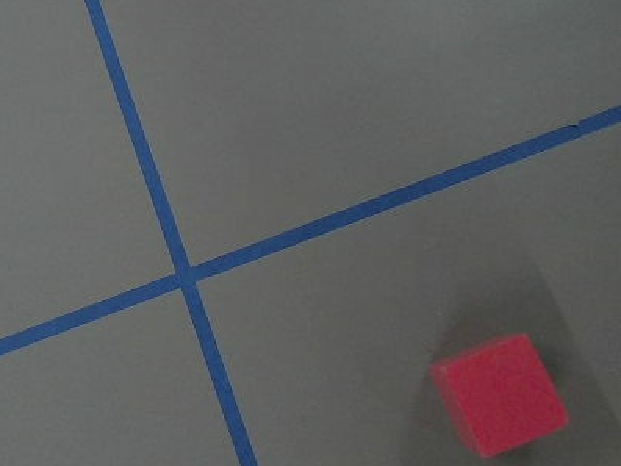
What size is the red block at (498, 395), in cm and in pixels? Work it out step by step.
True span: about 5.4 cm
Edges: (453, 416), (546, 373)
Span in the image = sqrt((546 - 453)^2 + (416 - 373)^2) = 102 px
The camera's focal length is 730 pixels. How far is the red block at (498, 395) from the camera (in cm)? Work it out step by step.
Depth = focal length * true span / span in the image = 730 * 5.4 / 102 = 38.6 cm
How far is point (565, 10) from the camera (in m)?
0.485
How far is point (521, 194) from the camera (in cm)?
45.7
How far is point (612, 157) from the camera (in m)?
0.457
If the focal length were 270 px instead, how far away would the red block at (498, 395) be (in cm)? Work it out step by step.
Depth = focal length * true span / span in the image = 270 * 5.4 / 102 = 14.3 cm
